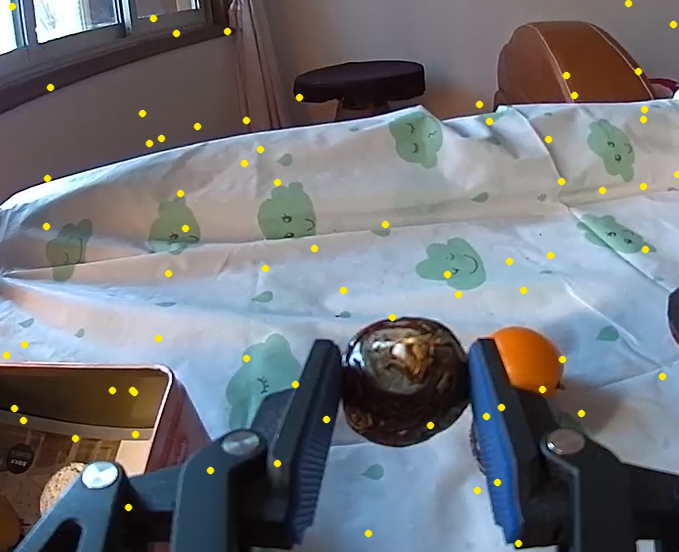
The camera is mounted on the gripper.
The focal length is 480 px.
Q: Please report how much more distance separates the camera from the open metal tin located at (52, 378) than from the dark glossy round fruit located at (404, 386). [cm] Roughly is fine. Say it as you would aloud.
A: eight centimetres
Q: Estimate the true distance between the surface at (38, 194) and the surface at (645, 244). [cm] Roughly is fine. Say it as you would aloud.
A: fifty-one centimetres
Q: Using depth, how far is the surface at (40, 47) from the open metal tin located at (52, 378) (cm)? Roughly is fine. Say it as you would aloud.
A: one hundred forty centimetres
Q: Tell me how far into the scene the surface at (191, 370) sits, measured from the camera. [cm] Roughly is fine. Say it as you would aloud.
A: twenty-five centimetres
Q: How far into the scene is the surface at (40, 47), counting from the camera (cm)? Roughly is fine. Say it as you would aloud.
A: one hundred eleven centimetres
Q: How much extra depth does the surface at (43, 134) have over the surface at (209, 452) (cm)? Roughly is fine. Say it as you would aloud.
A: one hundred six centimetres
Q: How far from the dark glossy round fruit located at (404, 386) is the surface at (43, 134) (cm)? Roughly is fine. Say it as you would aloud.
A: one hundred forty-one centimetres
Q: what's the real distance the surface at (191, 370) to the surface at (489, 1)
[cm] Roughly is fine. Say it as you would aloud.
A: two hundred thirty-eight centimetres
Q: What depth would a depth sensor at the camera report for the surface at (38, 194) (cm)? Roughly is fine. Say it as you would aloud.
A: thirty-eight centimetres
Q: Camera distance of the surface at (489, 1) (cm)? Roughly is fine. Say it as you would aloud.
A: one hundred ninety-nine centimetres
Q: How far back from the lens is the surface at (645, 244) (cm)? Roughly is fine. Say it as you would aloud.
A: twenty-nine centimetres
